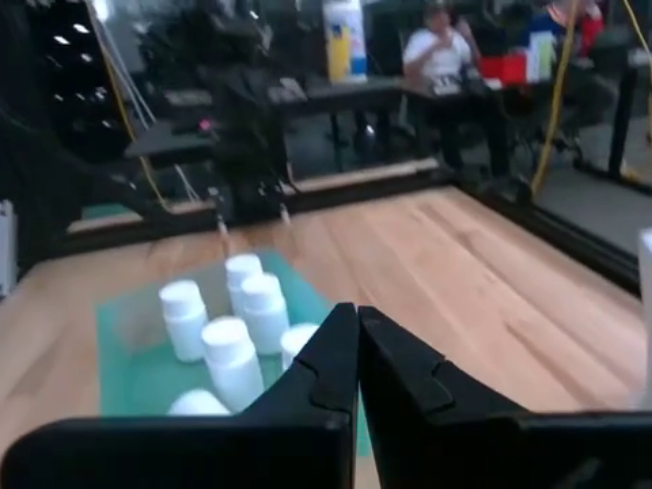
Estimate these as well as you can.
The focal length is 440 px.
- Which is farther from the spot the photo was taken from, point [113, 60] or the table at pixel [489, 285]?
- Point [113, 60].
- Does point [314, 296] or point [326, 112] sit farther from the camera?
- Point [326, 112].
- Would you say point [609, 211] lies more than 200 cm from where the camera is? Answer yes or no.
- Yes.
- What's the distance from my viewpoint to point [302, 317]?
- Approx. 40.0 cm.
- What's the depth of point [79, 38] in this frame?
- Approx. 318.1 cm.
- Estimate depth: point [298, 230].
- Approx. 71.0 cm.
